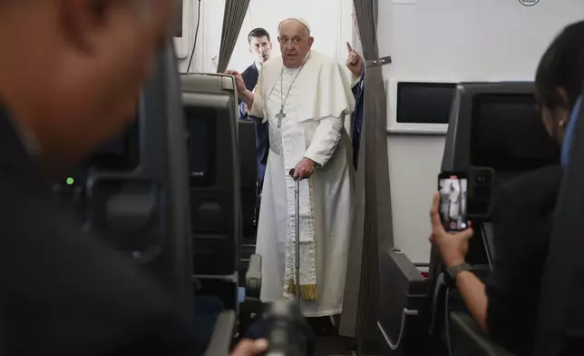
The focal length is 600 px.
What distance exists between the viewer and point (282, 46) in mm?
3389

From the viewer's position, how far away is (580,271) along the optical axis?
36.4 inches

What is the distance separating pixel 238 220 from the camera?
1.66 metres

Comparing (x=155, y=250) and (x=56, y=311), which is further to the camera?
(x=155, y=250)

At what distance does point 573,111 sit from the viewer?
1.02 meters

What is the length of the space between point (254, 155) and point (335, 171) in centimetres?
64

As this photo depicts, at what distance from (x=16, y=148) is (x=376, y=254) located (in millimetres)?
2847

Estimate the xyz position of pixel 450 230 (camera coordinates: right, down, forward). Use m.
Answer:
(0.42, 0.14, 1.59)

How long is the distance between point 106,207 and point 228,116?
2.17ft

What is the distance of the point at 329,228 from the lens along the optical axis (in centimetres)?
335

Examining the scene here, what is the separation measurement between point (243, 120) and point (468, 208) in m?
1.61

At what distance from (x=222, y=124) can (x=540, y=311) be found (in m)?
0.88

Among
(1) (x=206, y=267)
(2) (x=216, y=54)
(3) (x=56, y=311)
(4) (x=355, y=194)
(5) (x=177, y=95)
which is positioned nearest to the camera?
(3) (x=56, y=311)

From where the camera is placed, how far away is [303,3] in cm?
390

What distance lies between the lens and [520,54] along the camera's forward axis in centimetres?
359

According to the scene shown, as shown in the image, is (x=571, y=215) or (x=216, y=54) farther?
(x=216, y=54)

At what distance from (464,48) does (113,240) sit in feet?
10.0

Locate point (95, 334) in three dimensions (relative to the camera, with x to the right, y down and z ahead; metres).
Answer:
(-0.11, 0.08, 0.32)

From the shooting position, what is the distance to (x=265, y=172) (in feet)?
11.4

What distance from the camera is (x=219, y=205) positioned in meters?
1.62

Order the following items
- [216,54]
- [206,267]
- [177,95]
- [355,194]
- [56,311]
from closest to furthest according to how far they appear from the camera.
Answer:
[56,311], [177,95], [206,267], [355,194], [216,54]

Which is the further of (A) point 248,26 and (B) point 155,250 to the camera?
(A) point 248,26

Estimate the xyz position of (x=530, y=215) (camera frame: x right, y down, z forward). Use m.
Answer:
(0.45, 0.07, 1.14)
